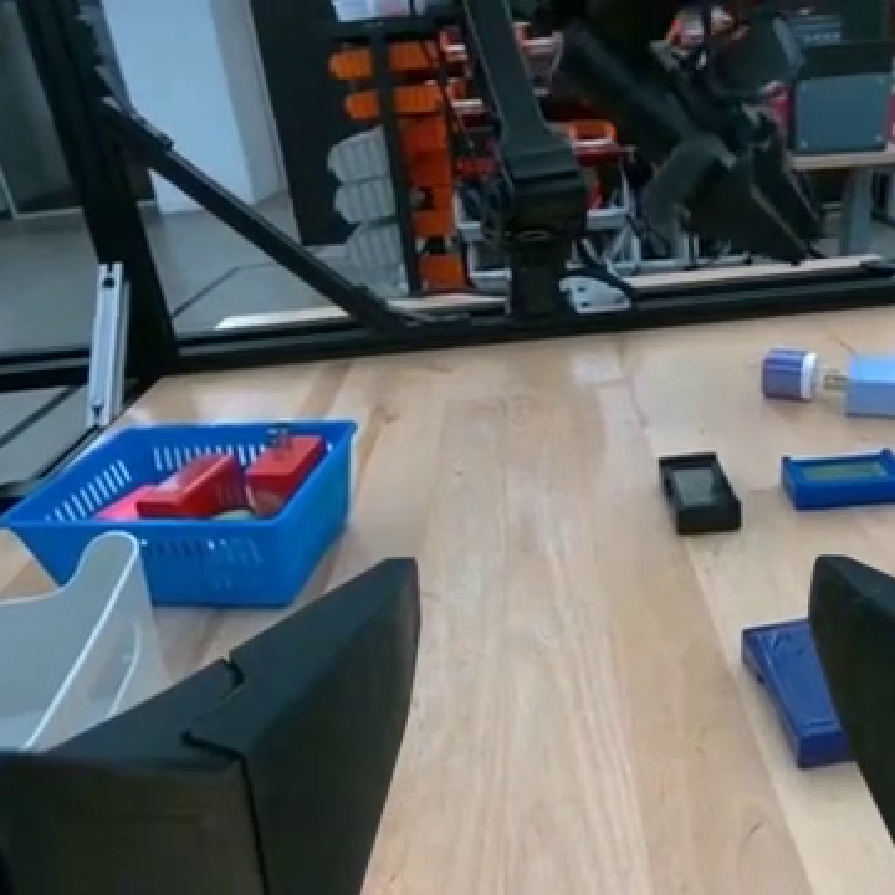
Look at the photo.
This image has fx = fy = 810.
Question: If a scanner read this picture from top to bottom, which of the blue block at column 776, row 645 or the red block at column 274, row 476 would get scanned last?
Answer: the blue block

Question: Knock the blue block at column 776, row 645 into the red block at column 274, row 476: which way does the red block at column 274, row 476 go on camera, left or right?
Answer: left

Question: Is it true or false that the blue block at column 776, row 645 lies on the side of the red block at column 274, row 476 opposite the right?
Answer: false

